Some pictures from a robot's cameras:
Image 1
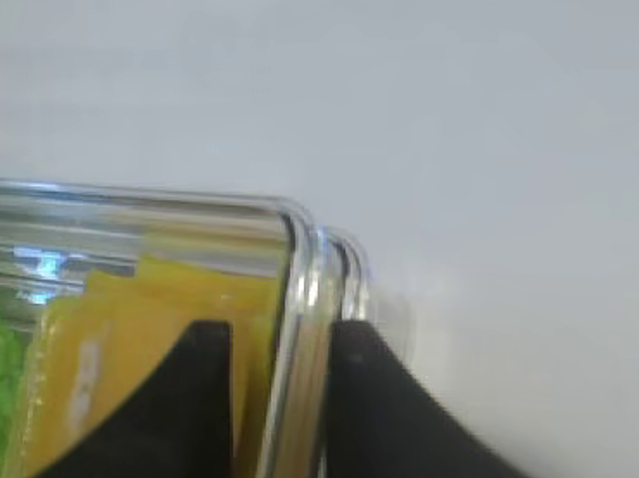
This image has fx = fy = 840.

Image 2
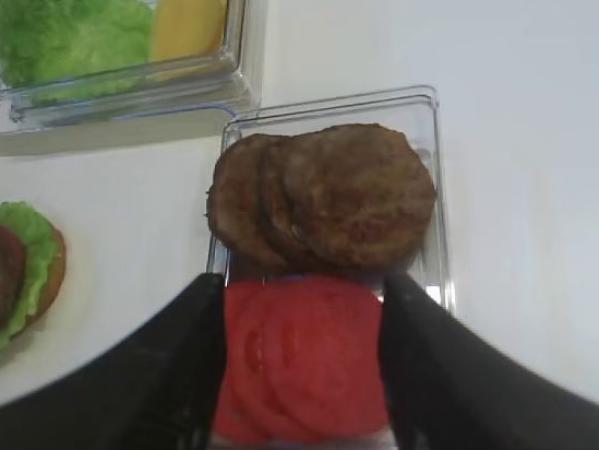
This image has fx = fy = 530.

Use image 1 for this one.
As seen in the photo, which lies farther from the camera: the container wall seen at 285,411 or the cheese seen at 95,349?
The cheese.
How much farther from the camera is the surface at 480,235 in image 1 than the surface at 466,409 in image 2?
13.3 cm.
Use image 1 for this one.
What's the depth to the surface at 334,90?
22.4 cm.
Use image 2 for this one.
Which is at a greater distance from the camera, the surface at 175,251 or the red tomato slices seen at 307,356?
The surface at 175,251.
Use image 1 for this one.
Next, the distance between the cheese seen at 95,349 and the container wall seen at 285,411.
7.2 cm.
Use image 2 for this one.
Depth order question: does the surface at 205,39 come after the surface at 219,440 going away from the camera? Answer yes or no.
Yes.
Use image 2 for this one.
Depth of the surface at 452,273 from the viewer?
31.1 cm.
